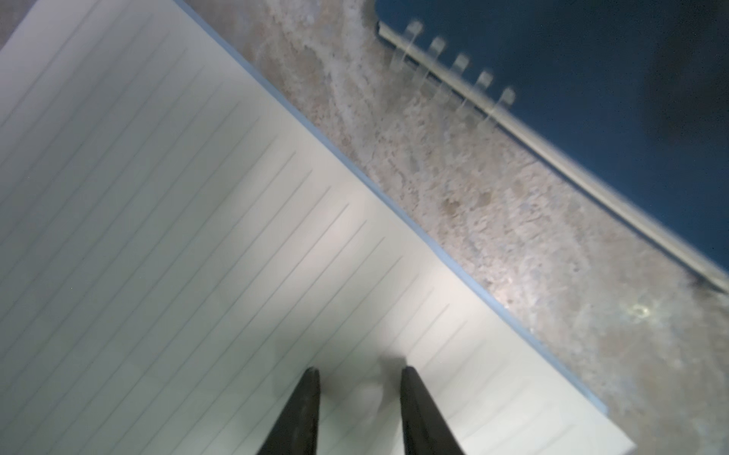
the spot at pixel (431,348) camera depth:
9.1 centimeters
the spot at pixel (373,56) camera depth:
9.0 centimeters
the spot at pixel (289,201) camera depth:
9.2 centimeters
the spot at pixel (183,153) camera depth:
9.2 centimeters
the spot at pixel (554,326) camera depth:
9.3 centimeters
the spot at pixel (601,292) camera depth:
9.1 centimeters
